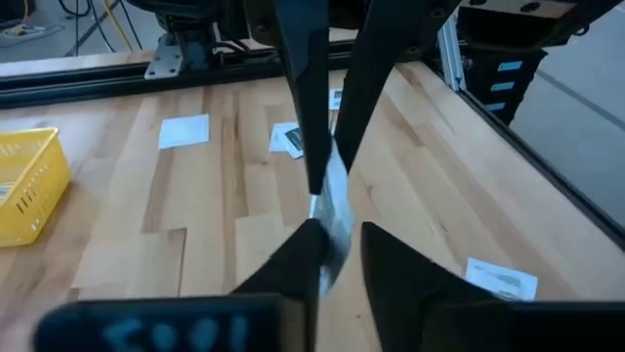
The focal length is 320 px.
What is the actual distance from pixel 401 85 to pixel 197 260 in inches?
14.65

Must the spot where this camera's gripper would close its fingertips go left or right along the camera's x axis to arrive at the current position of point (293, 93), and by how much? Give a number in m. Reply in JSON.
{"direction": "left", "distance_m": 0.018}

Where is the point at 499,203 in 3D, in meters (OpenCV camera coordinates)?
(0.176, 0.024, 0.300)

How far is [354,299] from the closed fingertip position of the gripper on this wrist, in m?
0.147

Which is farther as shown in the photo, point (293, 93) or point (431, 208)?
point (431, 208)

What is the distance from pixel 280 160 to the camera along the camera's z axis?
35.4 cm

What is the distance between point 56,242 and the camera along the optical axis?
0.282 meters

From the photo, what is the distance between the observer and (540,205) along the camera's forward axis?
29.6 centimetres

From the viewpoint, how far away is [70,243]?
28.0 centimetres

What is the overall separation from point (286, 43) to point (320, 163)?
0.130 ft

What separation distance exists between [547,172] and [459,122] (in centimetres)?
11.3

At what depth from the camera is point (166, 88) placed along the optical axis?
1.570ft

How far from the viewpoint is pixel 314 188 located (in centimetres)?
10.4

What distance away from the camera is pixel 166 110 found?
1.434 ft

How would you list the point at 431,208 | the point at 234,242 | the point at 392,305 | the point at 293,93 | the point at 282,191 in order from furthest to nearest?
the point at 282,191
the point at 431,208
the point at 234,242
the point at 293,93
the point at 392,305

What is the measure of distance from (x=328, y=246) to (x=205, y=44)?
47.4 cm

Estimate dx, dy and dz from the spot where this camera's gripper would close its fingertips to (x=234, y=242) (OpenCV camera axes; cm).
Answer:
(-8.1, 3.7, 16.7)

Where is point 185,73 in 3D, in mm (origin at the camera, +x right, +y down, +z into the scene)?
(-197, -158, 476)

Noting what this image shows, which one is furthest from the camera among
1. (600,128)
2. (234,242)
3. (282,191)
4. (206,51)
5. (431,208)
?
(600,128)

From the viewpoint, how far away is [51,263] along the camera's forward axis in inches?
10.47

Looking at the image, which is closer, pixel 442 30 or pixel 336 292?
pixel 336 292

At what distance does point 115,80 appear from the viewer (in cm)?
47.8

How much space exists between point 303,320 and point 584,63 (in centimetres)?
296.8

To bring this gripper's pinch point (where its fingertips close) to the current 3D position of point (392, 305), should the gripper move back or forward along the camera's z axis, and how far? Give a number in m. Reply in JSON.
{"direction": "back", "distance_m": 0.034}

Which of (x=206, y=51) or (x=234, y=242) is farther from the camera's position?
(x=206, y=51)

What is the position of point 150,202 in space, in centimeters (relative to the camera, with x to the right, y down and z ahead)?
(-16.4, 2.4, 31.4)

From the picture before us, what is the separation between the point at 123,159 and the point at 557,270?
440mm
